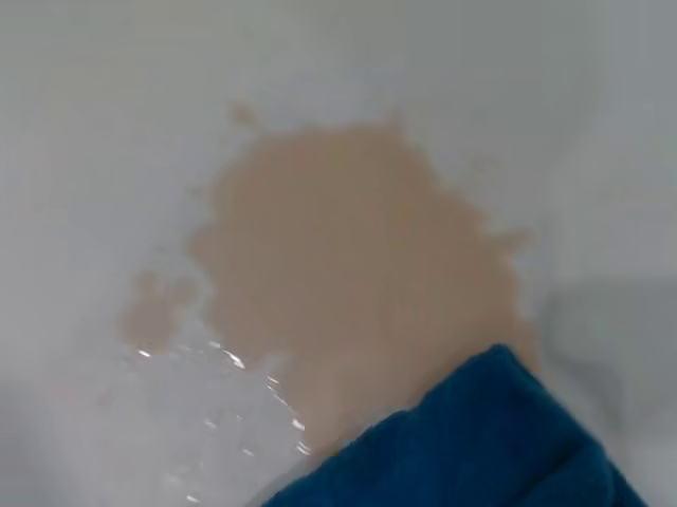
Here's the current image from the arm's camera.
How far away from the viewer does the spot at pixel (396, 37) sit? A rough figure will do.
I'd estimate 231 mm.

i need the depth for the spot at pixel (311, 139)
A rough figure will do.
Maybe 219 mm.

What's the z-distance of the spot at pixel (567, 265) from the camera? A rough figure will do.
The depth is 221 mm.

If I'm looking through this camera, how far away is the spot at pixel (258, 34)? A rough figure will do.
Roughly 227 mm.

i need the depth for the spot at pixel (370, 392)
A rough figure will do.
207 mm.

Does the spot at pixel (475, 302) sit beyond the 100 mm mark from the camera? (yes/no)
Yes

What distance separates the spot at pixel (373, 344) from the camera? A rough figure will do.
It's roughly 209 mm from the lens.

